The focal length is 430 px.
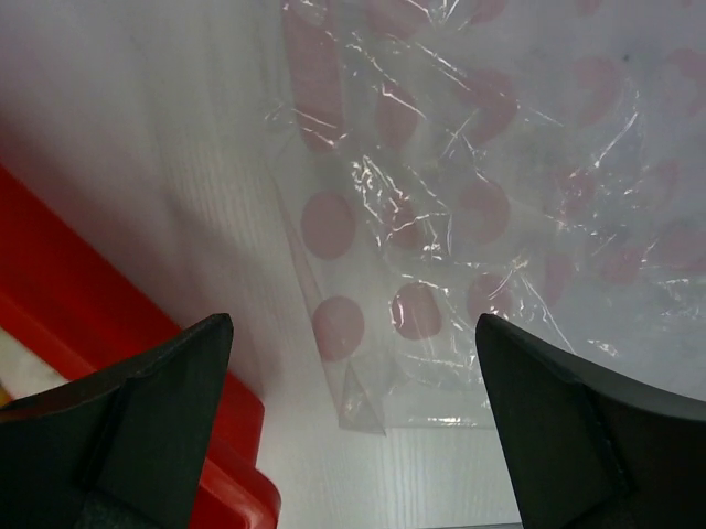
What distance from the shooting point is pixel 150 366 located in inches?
3.84

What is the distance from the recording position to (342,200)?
8.05 inches

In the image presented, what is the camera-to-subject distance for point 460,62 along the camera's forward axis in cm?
18.3

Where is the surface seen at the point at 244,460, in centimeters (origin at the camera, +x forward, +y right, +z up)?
(17.9, -4.7, -8.0)

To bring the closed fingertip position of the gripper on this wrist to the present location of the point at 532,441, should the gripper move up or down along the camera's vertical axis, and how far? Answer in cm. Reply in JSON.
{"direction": "down", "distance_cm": 2.3}

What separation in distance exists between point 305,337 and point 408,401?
0.235 ft

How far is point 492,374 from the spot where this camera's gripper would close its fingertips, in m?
0.048

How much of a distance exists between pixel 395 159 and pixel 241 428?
146mm

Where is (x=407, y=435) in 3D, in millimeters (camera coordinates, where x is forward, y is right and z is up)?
(258, 30, -100)

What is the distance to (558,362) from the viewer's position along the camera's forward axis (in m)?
0.101

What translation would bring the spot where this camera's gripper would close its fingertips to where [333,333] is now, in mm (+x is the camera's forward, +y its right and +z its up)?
(82, -11, -15)

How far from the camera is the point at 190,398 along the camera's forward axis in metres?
0.114

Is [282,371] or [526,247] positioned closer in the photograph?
[526,247]

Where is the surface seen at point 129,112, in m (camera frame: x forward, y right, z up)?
(0.189, -0.101, 0.069)

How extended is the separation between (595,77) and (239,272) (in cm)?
18.6

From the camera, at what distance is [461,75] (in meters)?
0.185

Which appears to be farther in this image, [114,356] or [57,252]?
[57,252]

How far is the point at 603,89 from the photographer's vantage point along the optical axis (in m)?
0.188

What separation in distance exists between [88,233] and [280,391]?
12.8 cm

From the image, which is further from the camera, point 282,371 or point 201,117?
point 282,371

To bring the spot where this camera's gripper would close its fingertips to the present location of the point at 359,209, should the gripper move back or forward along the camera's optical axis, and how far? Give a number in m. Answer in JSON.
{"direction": "forward", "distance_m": 0.057}

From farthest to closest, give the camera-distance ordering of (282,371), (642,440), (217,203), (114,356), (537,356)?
(282,371) → (217,203) → (114,356) → (537,356) → (642,440)

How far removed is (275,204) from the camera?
205 mm

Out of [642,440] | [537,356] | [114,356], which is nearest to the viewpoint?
[642,440]

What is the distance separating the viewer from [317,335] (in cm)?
23.1

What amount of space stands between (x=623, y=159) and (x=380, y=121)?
0.377 ft

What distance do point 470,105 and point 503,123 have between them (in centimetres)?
1.7
